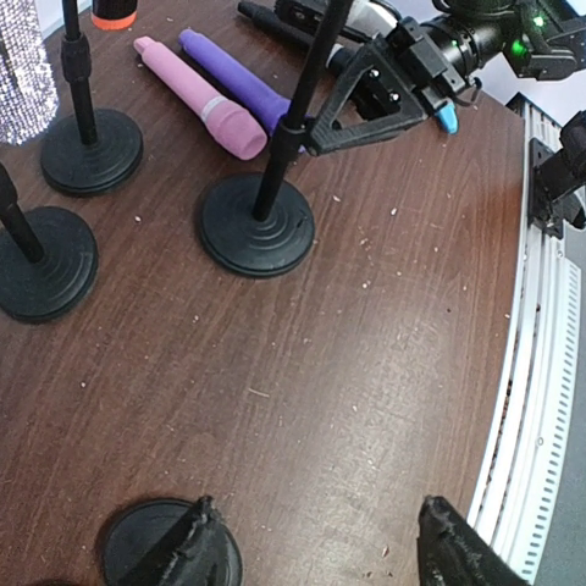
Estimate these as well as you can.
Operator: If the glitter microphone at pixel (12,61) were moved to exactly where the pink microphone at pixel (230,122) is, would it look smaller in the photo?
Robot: yes
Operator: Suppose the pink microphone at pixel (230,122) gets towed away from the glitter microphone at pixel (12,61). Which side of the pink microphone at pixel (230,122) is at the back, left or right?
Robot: left
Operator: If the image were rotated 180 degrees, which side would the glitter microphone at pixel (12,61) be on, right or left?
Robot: right
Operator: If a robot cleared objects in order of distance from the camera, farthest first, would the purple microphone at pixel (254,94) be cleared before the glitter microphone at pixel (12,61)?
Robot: yes
